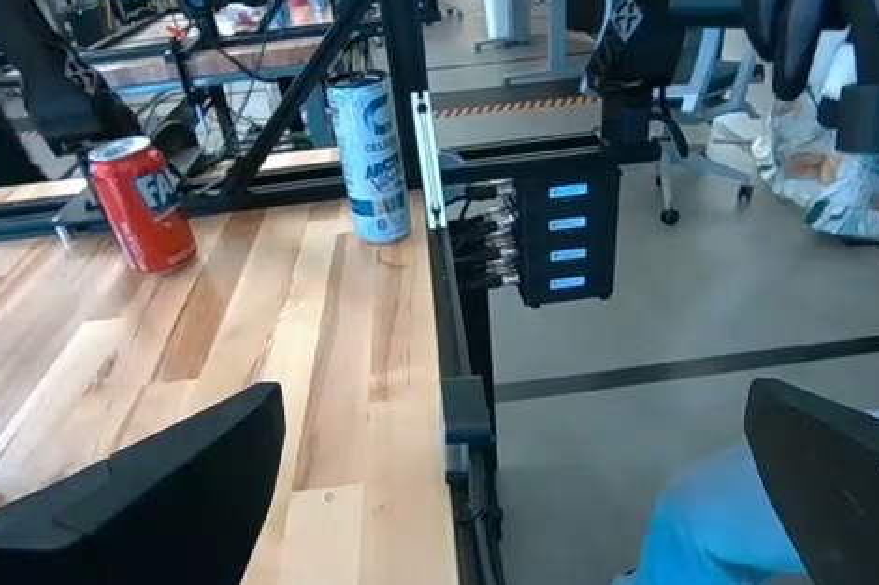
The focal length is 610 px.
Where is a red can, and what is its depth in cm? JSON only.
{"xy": [129, 172], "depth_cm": 54.5}
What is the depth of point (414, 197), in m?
0.709
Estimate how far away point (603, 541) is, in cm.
128.1
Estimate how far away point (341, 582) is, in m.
0.313
